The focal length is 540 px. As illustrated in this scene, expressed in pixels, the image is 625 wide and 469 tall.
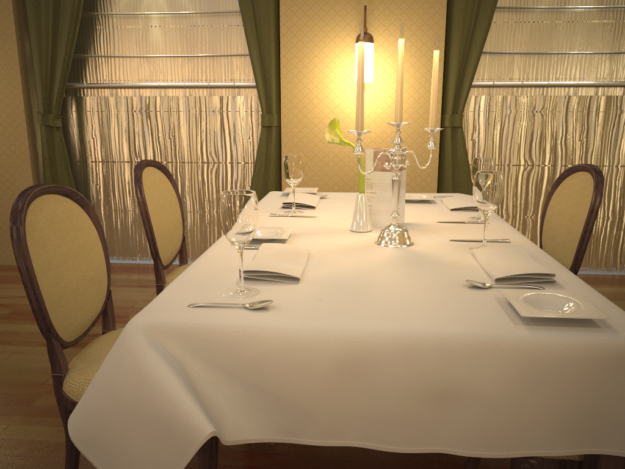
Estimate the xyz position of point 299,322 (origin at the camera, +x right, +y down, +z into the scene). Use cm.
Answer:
(-3, 17, 105)

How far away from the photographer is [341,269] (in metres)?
1.40

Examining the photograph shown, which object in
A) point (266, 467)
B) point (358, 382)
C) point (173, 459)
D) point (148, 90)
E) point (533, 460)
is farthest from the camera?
point (148, 90)

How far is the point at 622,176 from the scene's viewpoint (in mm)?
3795

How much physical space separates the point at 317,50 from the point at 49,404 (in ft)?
8.59

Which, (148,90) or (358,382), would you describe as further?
(148,90)

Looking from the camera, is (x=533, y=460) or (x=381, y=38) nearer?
(x=533, y=460)

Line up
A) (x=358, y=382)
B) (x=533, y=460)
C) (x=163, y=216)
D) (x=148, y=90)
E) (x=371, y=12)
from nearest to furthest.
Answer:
(x=358, y=382)
(x=533, y=460)
(x=163, y=216)
(x=371, y=12)
(x=148, y=90)

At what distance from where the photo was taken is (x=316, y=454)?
6.12 ft

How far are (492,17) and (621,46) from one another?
0.94 meters

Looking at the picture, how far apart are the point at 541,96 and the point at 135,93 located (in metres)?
2.88

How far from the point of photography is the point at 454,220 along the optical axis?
201cm

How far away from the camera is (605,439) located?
1.04 metres

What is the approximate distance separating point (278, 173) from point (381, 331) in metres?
2.93

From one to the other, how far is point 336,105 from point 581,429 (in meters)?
2.94

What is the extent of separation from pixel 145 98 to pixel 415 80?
6.37 ft

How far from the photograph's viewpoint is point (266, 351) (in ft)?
3.37

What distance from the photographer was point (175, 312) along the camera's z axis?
1.09 m

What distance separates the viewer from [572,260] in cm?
202

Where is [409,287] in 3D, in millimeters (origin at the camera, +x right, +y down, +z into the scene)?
(223, 123, 1250)

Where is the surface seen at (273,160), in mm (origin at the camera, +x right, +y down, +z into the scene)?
(-273, -523, 3814)

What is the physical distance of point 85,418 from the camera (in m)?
1.07

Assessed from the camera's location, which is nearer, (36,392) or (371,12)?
(36,392)
